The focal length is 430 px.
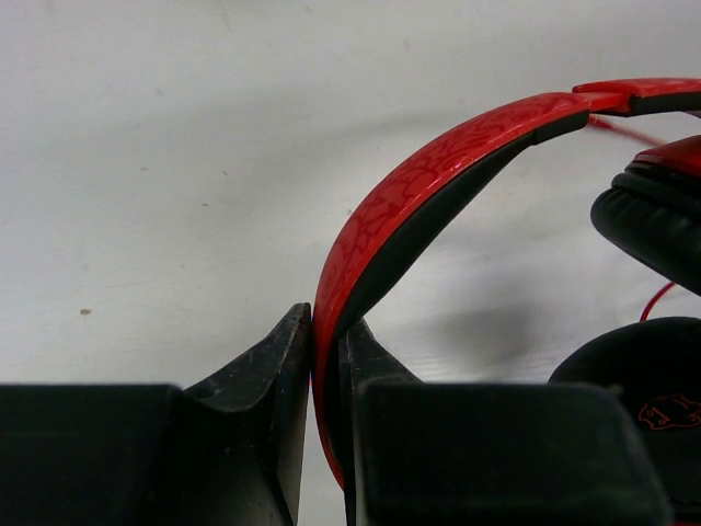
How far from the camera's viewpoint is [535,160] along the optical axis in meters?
0.279

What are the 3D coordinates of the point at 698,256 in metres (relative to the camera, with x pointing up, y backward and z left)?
(0.003, -0.117, -0.098)

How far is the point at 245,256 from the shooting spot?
28.0 cm

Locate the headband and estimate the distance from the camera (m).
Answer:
(427, 170), 0.115 m

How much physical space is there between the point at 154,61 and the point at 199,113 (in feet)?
0.151

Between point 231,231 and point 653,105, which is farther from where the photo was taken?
point 231,231

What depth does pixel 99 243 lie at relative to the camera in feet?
0.921

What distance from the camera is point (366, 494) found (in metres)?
0.035

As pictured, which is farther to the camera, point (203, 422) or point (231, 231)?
point (231, 231)

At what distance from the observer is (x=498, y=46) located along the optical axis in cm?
27.9

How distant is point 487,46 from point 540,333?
0.191 m

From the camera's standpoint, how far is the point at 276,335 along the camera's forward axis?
0.362 ft

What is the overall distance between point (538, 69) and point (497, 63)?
2.7cm

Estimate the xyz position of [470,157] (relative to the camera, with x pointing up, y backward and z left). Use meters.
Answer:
(0.028, -0.109, -0.033)

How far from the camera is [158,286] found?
280 millimetres

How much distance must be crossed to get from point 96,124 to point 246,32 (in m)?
0.116

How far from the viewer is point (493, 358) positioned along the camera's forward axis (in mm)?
278

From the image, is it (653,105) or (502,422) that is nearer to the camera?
(502,422)
